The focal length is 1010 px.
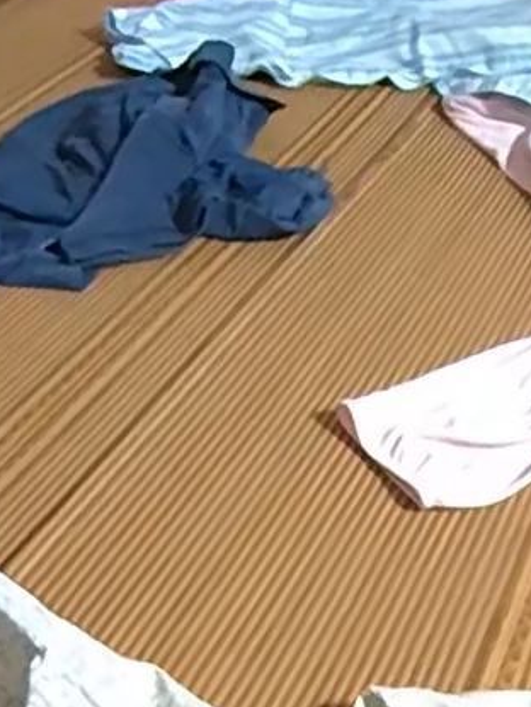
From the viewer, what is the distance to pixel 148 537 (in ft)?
2.00

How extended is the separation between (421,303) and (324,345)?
9.8cm

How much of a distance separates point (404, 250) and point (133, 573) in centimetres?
39.7

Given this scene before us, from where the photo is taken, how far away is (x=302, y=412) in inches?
27.35

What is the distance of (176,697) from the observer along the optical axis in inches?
17.70

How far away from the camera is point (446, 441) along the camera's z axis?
66.4 centimetres

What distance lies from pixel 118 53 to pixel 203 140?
0.27m

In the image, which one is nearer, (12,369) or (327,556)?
(327,556)

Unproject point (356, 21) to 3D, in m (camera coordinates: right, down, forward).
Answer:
(0.102, -0.375, 1.159)

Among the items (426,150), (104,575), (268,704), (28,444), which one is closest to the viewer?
(268,704)

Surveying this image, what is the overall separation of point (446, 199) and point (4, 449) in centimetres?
47.9

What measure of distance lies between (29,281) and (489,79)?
540mm

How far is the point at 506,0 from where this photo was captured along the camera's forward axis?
1.16 m

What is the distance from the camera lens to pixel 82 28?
1177 millimetres

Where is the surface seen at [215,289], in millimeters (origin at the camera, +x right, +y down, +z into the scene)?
(-40, -51, 805)

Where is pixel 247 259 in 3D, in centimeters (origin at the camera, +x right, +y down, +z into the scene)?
(-1.5, -7.8, 83.8)

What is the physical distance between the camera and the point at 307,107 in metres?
1.06

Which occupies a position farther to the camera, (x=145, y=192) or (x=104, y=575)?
(x=145, y=192)

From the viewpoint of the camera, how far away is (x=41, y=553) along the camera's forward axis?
1.955 ft

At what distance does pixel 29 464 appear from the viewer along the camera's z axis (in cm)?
65.1

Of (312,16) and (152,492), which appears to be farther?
(312,16)

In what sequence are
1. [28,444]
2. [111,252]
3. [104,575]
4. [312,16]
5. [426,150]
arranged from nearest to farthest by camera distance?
[104,575] < [28,444] < [111,252] < [426,150] < [312,16]

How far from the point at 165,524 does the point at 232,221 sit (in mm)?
325
